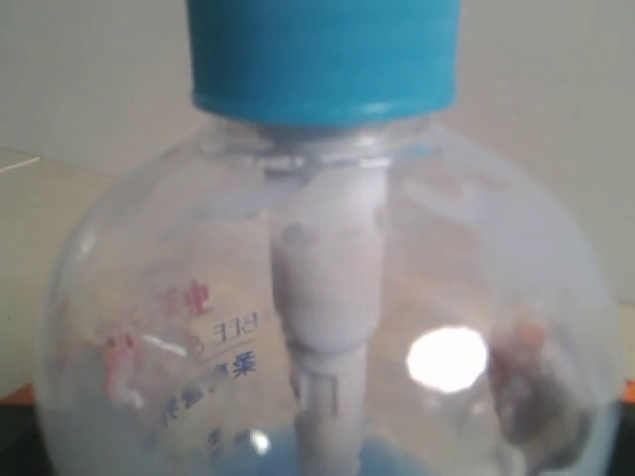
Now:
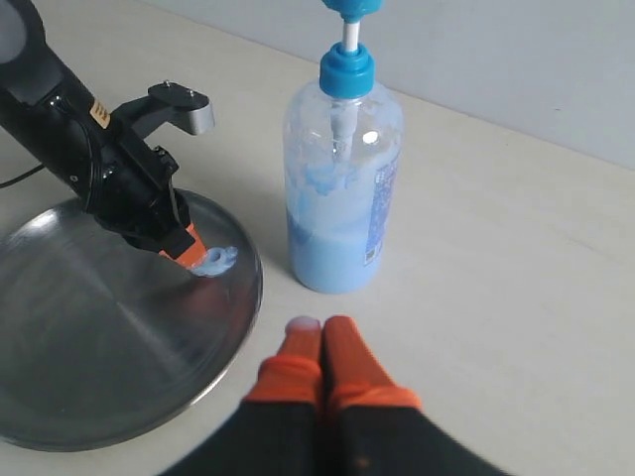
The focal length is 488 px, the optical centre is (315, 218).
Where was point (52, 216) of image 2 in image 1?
out of view
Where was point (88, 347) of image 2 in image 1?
out of view
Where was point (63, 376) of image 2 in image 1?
out of view
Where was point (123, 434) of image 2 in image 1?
out of view
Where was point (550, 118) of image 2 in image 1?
out of view
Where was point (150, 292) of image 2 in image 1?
out of view
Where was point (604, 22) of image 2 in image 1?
out of view
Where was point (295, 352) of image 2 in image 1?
on the gripper
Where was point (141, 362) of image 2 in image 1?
out of view
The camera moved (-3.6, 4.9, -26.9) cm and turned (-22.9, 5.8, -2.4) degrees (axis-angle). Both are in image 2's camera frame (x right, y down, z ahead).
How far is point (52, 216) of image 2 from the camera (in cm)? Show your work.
In image 1: out of view, so can't triangulate
Estimated depth ≈ 49.6 cm
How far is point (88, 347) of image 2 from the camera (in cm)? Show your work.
In image 1: out of view, so can't triangulate
Estimated depth ≈ 41.5 cm
